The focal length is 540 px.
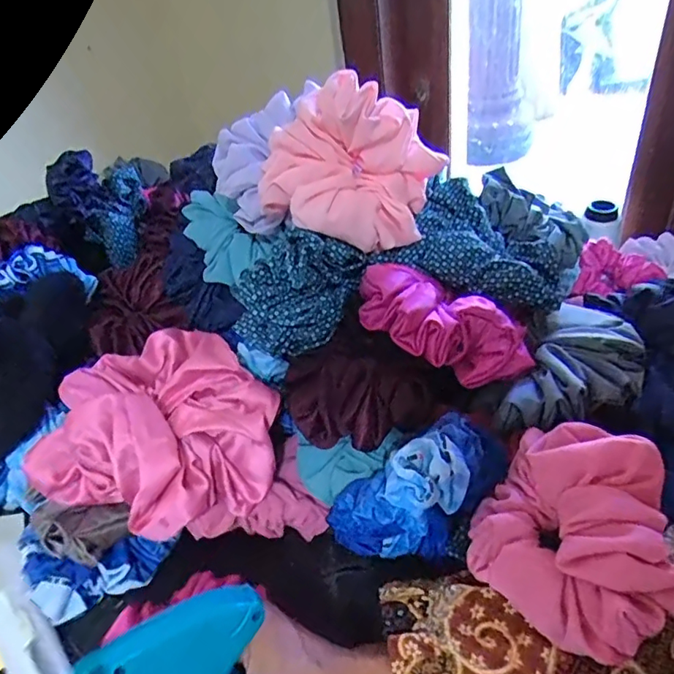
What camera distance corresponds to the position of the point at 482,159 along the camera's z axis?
101.77 inches

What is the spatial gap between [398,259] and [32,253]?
13.61 inches

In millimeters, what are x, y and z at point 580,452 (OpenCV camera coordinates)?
(136, 64, 299)

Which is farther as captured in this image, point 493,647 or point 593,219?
point 593,219

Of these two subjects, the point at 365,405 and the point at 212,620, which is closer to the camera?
the point at 212,620

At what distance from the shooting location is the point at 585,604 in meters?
0.272

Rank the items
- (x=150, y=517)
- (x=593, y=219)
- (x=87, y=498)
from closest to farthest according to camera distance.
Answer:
(x=150, y=517) → (x=87, y=498) → (x=593, y=219)

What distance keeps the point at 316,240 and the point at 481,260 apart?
0.416 feet

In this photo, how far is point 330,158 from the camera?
0.379m

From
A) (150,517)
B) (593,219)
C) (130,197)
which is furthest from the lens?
(593,219)

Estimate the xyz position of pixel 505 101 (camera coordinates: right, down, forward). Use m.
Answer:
(0.696, -0.974, 2.223)

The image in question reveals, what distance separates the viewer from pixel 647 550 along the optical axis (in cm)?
26.5

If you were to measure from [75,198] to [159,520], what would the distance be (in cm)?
34.9

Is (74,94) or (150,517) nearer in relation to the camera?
(150,517)

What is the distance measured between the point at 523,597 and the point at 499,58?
1.970 metres

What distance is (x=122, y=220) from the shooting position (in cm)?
59.6

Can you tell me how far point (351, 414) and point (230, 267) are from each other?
180mm

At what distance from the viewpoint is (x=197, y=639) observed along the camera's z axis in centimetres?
26.2

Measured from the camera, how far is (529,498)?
321 mm

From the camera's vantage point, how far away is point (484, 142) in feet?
8.292

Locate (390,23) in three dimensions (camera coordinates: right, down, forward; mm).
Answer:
(70, -410, 704)

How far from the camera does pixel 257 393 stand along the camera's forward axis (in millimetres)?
385

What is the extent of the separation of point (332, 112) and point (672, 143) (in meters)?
0.663
